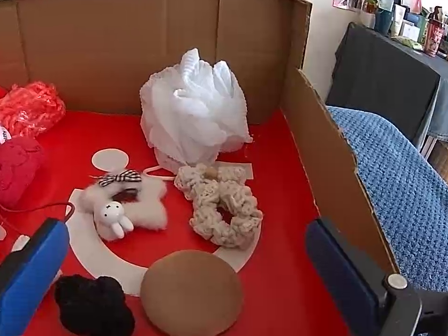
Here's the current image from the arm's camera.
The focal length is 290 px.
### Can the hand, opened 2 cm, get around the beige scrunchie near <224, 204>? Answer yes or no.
no

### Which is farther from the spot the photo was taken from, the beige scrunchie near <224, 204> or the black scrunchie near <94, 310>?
the beige scrunchie

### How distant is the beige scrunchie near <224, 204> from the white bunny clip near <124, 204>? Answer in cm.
approximately 6 cm

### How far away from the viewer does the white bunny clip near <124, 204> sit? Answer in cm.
approximately 18 cm

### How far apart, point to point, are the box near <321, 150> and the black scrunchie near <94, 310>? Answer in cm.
approximately 15 cm

